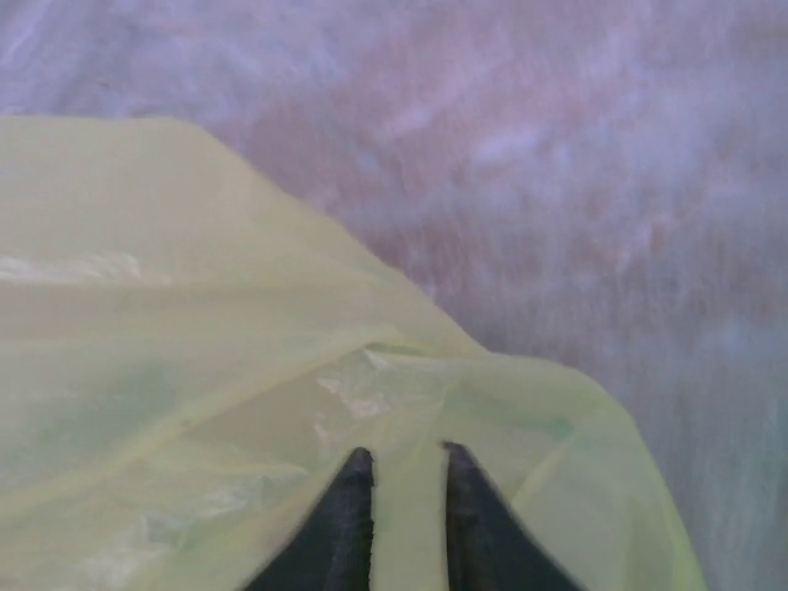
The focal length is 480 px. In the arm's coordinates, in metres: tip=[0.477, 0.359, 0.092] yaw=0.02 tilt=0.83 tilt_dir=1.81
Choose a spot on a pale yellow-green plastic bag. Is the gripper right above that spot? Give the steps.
Pale yellow-green plastic bag: at (206, 344)
Going straight down, the gripper lands at: (461, 473)
Error right in the image ≈ -0.098 m
Error up in the image ≈ 0.049 m
Image right, in the arm's axes = (cos(yaw), sin(yaw)) = (cos(0.02), sin(0.02)) = (1.000, 0.020)
Image up, in the arm's axes = (-sin(yaw), cos(yaw)) = (-0.020, 1.000)
Move = error right * image right + error up * image up = -0.098 * (1.000, 0.020) + 0.049 * (-0.020, 1.000) = (-0.099, 0.047) m
Goal = tip + move = (0.477, 0.359) + (-0.099, 0.047) = (0.378, 0.406) m
Distance to move = sqrt((-0.099)^2 + 0.047^2) = 0.110 m
Lined up (within 0.02 m)? 0.110 >= 0.02, so no
